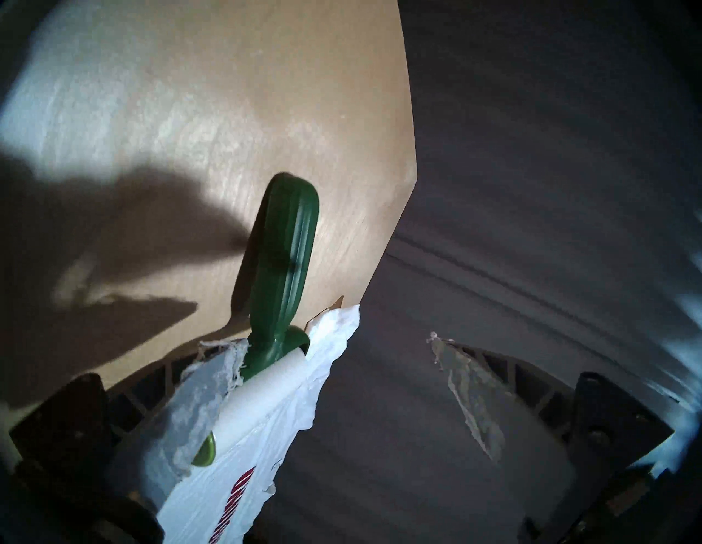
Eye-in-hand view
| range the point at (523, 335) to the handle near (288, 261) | 107.8 cm |
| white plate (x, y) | no white plate in view |
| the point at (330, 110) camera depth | 15.5 cm |
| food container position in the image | not in view |
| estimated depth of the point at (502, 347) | 95.6 cm |
